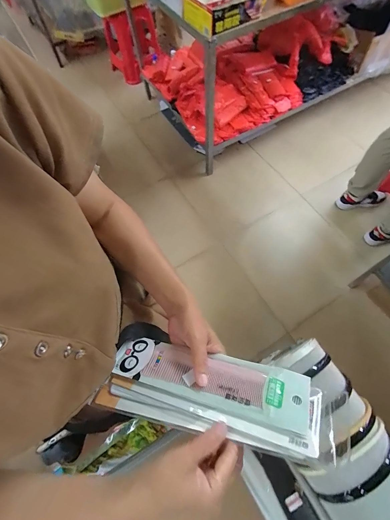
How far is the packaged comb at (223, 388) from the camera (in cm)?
32.7
